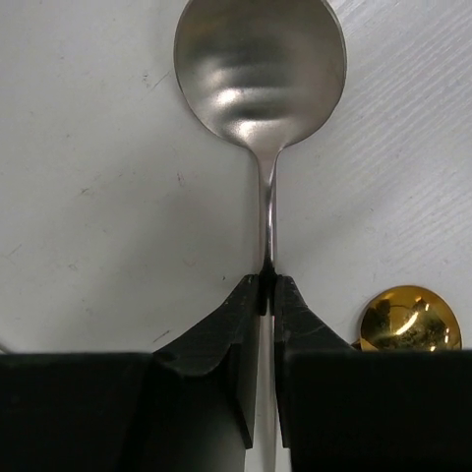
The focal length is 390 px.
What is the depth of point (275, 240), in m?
0.14
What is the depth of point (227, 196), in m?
0.14
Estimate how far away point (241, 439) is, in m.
0.08
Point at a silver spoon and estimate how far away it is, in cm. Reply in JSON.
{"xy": [261, 64], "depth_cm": 11.6}
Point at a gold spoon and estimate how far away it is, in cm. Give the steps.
Position in the image: (407, 317)
Edge pixels: (363, 317), (456, 319)
Size in the image = sqrt((456 - 363)^2 + (319 - 317)^2) = 93 px
True size ≈ 3.9 cm
Depth = focal length * true size / size in the image = 390 * 3.9 / 93 = 16.4 cm
